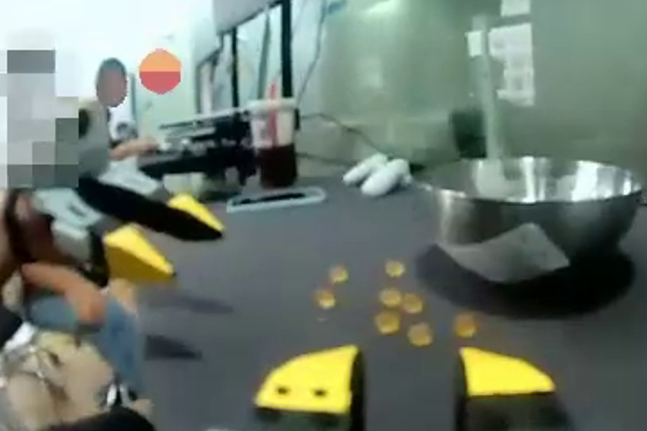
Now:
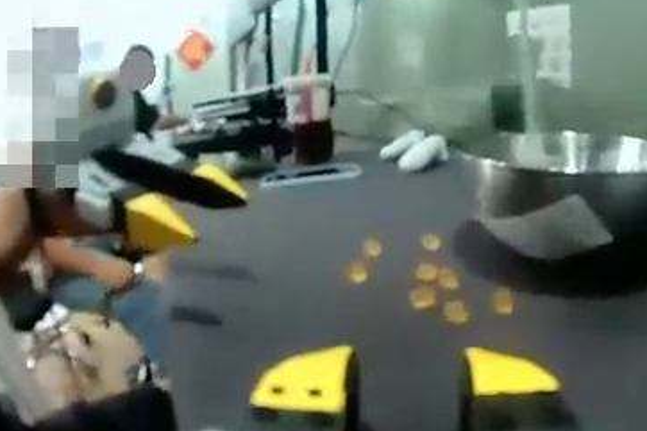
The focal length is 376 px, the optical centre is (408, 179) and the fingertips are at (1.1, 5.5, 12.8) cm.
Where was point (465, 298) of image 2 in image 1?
[429, 321]
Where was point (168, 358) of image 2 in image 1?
[141, 381]
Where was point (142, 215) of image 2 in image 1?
[120, 250]
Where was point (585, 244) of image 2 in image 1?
[542, 268]
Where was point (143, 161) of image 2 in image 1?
[119, 191]
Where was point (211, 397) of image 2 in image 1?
[192, 422]
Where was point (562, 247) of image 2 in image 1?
[520, 272]
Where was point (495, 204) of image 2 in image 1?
[456, 232]
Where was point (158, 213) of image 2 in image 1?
[135, 248]
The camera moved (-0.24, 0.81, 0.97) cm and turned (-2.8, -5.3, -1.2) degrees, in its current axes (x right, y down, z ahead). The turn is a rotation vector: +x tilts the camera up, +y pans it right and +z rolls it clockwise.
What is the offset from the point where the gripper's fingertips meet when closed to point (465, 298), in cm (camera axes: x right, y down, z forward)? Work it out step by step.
Match in image 1: (429, 321)
Lens distortion: small
Corrected for the turn = (429, 321) rotated by (2.8, 5.3, 1.2) degrees = (461, 302)
Shift in x = 461 - 465 = -4 px, too small to triangulate
Estimated depth ~ 24.5 cm
Right of the camera ~ 3.9 cm
Down from the camera ~ 8.1 cm
Offset = (right, down, depth) - fingertips = (3.9, 8.1, 24.5) - (1.1, 5.5, 12.8) = (2.8, 2.6, 11.7) cm
Would the fingertips close on that exact spot? no
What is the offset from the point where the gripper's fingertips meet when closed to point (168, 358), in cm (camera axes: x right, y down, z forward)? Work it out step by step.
Match in image 1: (141, 381)
Lens distortion: too large to triangulate
Estimated depth ~ 17.3 cm
Right of the camera ~ -14.4 cm
Down from the camera ~ 10.8 cm
Offset = (right, down, depth) - fingertips = (-14.4, 10.8, 17.3) - (1.1, 5.5, 12.8) = (-15.5, 5.3, 4.5) cm
Would the fingertips close on that exact spot? no
